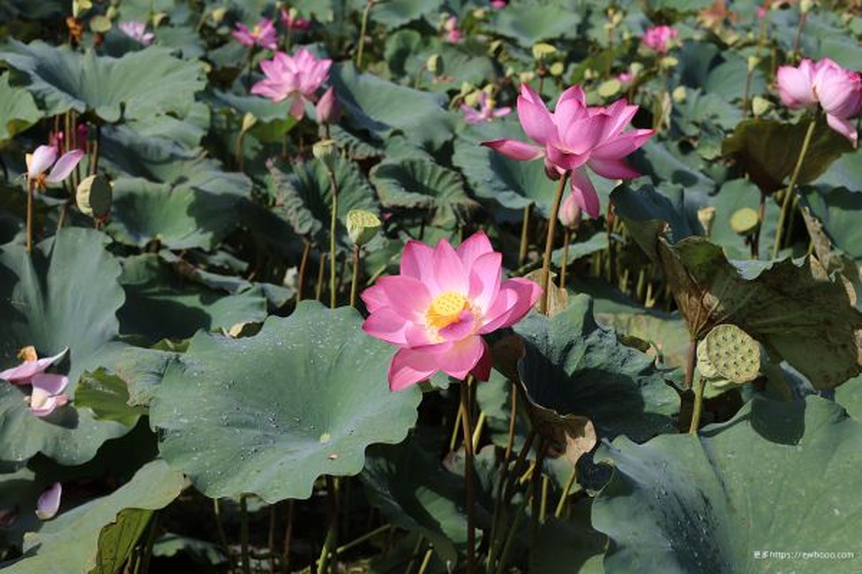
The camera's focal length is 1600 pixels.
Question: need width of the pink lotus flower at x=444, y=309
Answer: 0.20 meters

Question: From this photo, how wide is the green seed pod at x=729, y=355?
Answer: 0.08 meters

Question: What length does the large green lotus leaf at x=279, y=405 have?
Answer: 0.36 meters

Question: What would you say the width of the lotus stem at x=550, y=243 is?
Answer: 0.01 meters

